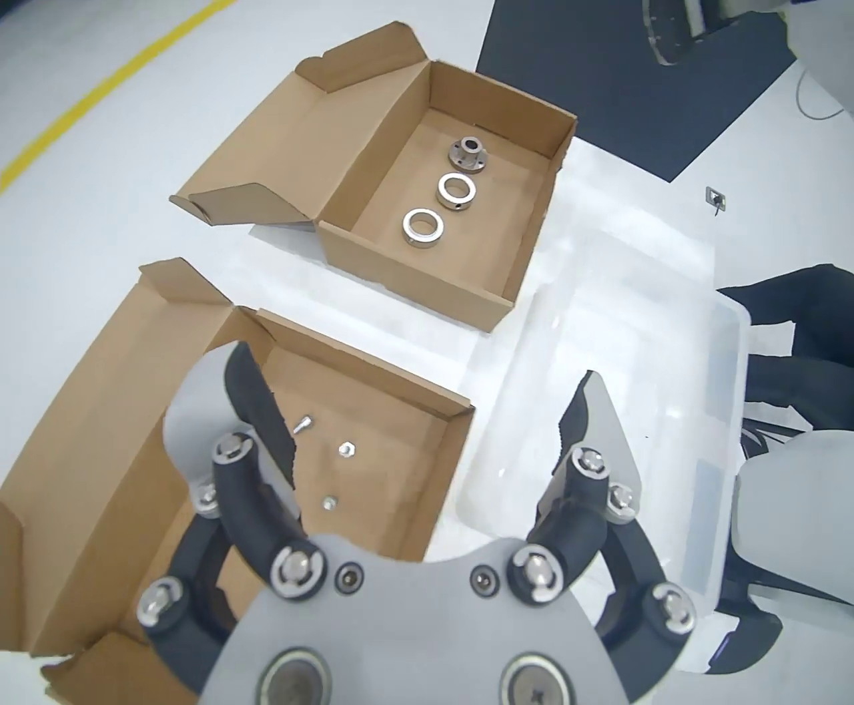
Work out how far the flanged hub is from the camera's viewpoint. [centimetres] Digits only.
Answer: 42.4
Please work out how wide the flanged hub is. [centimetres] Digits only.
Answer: 4.6
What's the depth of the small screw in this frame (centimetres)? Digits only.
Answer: 31.3
